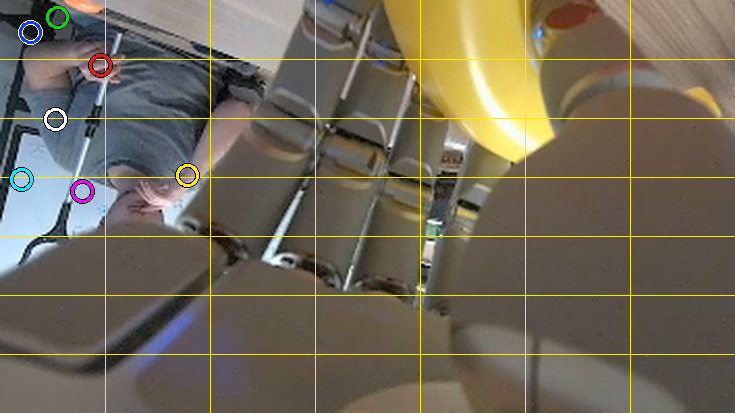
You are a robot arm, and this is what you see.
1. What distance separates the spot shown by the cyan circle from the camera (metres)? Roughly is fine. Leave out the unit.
1.8
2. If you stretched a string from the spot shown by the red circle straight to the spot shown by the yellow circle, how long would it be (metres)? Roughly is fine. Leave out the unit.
0.3
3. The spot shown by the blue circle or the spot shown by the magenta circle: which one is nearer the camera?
spot shown by the blue circle
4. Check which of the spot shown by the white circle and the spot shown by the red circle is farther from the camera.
spot shown by the white circle
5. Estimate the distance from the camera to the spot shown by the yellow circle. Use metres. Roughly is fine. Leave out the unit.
1.5
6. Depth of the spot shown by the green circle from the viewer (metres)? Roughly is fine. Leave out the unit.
1.5
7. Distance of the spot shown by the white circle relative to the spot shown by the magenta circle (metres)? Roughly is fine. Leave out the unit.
0.3
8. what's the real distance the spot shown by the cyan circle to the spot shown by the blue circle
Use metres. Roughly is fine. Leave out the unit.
0.5
